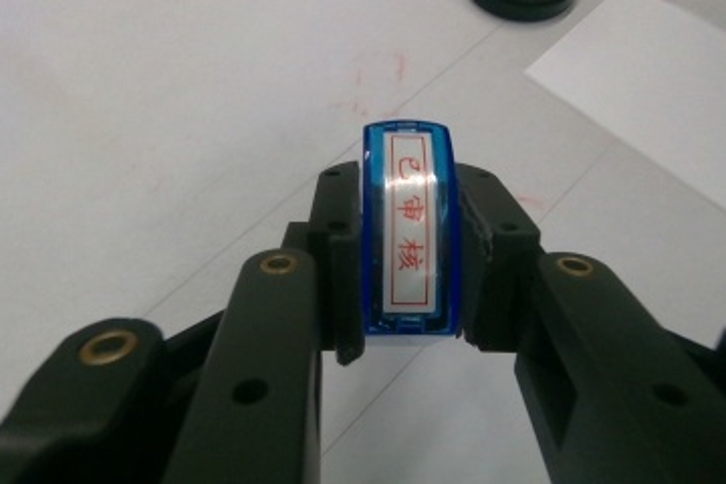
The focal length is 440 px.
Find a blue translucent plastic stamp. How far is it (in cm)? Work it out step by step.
Position in the image: (410, 204)
Edge pixels: (411, 122), (411, 333)
Size in the image = 333 - 122 = 211 px
True size ≈ 5.3 cm
Distance from the camera = focal length * true size / size in the image = 440 * 5.3 / 211 = 11.1 cm
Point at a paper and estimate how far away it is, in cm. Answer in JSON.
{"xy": [686, 93], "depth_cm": 23.0}
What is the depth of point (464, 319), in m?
0.100
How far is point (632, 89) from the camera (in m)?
0.232
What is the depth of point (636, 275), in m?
0.191
